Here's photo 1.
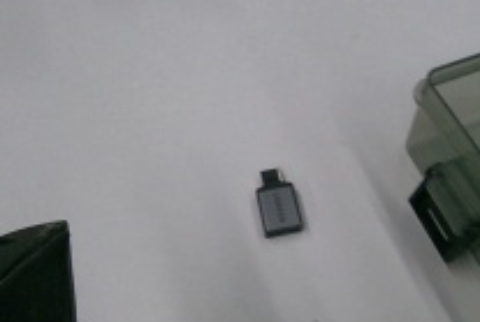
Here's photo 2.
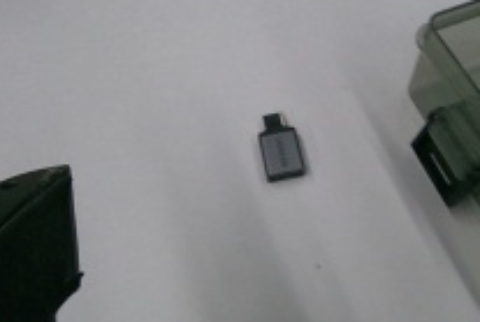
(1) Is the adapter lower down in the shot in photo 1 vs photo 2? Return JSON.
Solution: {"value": "yes"}
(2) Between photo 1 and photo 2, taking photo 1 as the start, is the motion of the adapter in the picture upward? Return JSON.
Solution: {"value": "yes"}
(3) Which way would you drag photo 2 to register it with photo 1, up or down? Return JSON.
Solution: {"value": "down"}
